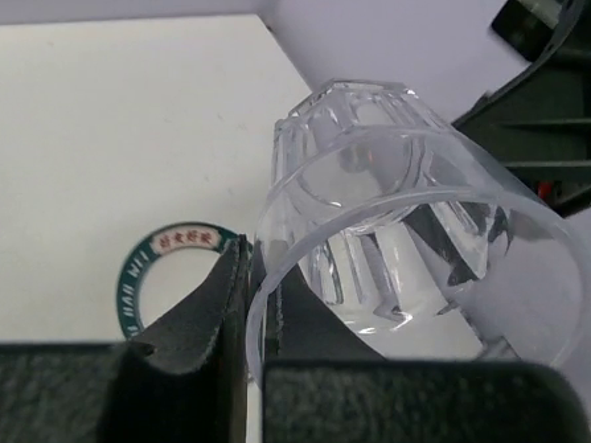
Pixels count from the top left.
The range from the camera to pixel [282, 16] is 967 mm.
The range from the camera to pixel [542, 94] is 240 mm.
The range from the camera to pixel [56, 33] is 697 mm.
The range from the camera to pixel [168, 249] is 608 mm.
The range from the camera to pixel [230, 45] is 866 mm.
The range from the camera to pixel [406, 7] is 782 mm.
